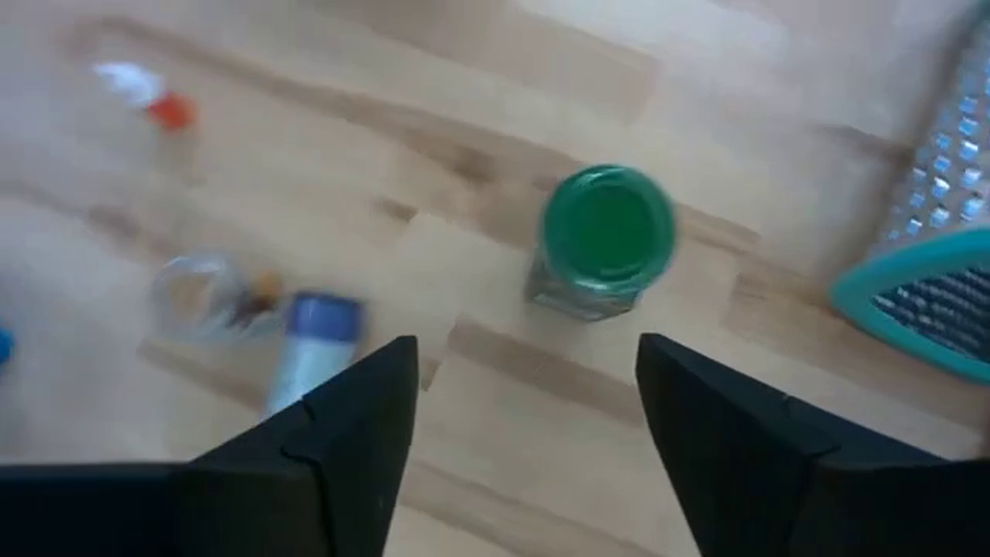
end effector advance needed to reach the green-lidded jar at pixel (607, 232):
6.2 cm
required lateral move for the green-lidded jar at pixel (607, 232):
right
